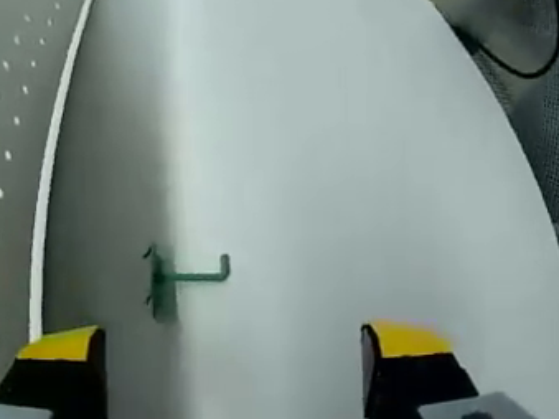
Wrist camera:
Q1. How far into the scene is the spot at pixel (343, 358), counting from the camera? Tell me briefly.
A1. The spot at pixel (343, 358) sits about 174 millimeters away.

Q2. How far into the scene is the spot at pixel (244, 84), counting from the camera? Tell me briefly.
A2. The spot at pixel (244, 84) sits about 238 millimeters away.

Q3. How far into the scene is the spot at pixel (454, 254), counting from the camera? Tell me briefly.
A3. The spot at pixel (454, 254) sits about 195 millimeters away.

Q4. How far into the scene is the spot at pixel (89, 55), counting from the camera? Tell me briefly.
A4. The spot at pixel (89, 55) sits about 252 millimeters away.

